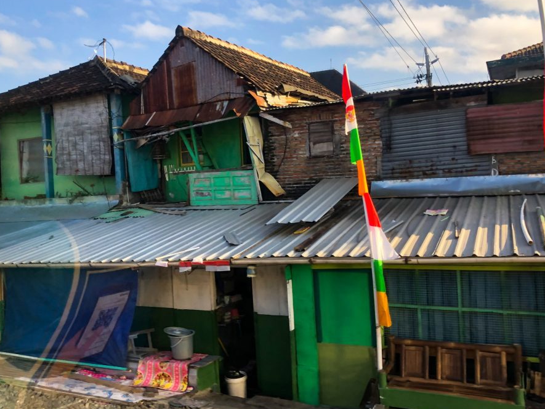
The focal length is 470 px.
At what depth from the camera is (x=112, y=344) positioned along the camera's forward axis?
9793mm

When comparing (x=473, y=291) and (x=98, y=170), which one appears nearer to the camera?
(x=473, y=291)

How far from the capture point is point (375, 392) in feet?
25.3

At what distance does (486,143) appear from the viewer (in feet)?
31.5

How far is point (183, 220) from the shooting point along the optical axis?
11751 millimetres

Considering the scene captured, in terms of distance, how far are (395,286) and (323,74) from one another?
692 inches

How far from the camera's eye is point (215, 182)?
12.6 m

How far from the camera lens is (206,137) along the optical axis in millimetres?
13009

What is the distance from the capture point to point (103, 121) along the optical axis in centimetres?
1394

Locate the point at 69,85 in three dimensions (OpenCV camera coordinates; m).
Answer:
(-6.40, -3.74, 14.81)

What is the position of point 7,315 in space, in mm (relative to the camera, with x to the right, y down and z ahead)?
(-6811, 2854, 12051)

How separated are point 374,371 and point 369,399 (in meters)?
0.51

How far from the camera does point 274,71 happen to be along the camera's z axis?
14835 millimetres

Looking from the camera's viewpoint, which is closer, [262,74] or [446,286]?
[446,286]

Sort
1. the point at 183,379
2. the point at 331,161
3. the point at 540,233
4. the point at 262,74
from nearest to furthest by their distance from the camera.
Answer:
the point at 540,233 < the point at 183,379 < the point at 331,161 < the point at 262,74

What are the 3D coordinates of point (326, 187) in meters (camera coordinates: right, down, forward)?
(1.24, -0.39, 10.59)

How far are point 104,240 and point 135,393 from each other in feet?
12.3

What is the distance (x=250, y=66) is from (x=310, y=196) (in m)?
5.22

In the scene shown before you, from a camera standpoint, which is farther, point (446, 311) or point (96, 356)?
point (96, 356)

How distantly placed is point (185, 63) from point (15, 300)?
25.0 ft

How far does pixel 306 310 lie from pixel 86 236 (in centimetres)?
637

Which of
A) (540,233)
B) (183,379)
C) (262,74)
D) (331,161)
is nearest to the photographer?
(540,233)

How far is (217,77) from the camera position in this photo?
12.2 meters
